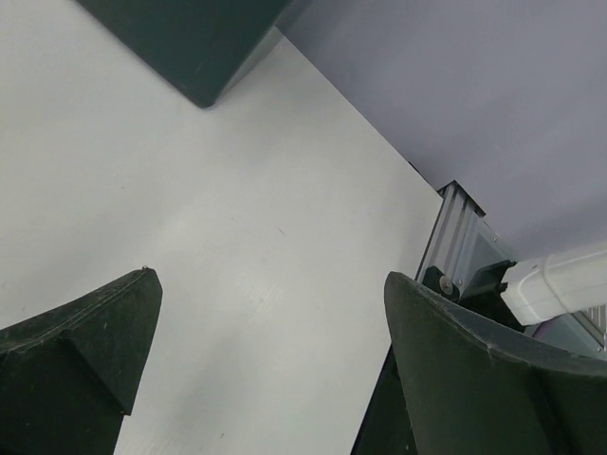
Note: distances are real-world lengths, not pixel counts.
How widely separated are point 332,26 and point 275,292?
0.449m

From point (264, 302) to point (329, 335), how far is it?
9.7 cm

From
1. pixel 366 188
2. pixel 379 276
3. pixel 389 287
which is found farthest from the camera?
pixel 366 188

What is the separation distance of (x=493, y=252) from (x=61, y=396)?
2.667 ft

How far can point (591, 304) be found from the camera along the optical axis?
45.3 cm

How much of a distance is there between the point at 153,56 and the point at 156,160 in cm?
12.9

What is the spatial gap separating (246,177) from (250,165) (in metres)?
0.021

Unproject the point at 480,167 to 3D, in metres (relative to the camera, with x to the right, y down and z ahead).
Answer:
(0.317, -0.108, 0.754)

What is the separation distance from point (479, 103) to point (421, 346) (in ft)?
2.165

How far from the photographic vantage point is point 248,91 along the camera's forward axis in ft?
1.903

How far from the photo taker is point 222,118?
1.757 ft

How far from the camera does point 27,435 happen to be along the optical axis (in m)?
0.070

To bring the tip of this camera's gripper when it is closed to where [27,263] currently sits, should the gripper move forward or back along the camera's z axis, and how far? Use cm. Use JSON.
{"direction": "forward", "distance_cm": 20.0}

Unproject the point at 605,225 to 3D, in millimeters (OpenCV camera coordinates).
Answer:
(526, -4, 738)

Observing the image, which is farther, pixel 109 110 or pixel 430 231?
pixel 430 231

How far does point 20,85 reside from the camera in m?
0.401

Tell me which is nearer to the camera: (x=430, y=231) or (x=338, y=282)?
(x=338, y=282)

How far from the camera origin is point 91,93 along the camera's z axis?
44.3 centimetres

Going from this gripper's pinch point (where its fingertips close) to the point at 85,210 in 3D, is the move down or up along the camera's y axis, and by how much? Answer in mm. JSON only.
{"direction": "up", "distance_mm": 35}

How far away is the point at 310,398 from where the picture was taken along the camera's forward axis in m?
0.460

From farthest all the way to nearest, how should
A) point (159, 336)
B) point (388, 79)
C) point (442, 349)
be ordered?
point (388, 79) > point (159, 336) > point (442, 349)

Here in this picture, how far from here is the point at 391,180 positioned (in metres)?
0.693

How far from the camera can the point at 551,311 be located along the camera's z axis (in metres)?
0.478

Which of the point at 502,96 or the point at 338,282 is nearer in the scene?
the point at 338,282

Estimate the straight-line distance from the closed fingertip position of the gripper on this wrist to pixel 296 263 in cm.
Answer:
36.9

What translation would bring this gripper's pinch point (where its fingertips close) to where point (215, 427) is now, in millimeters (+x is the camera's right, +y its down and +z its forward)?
(-73, 176, 241)

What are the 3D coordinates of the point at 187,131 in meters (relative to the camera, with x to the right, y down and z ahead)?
(-0.142, -0.117, 0.497)
